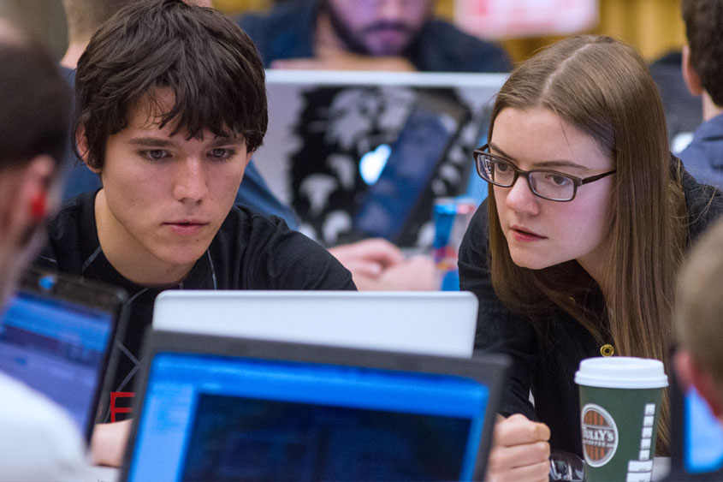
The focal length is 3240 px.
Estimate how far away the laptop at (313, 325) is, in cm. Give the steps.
Edges: (156, 298), (475, 325)
True size ≈ 33.3 cm
Size in pixels = √((475 - 156)² + (325 - 298)²) = 320 px
Distance = focal length · true size / size in pixels = 3240 · 33.3 / 320 = 337.2 cm
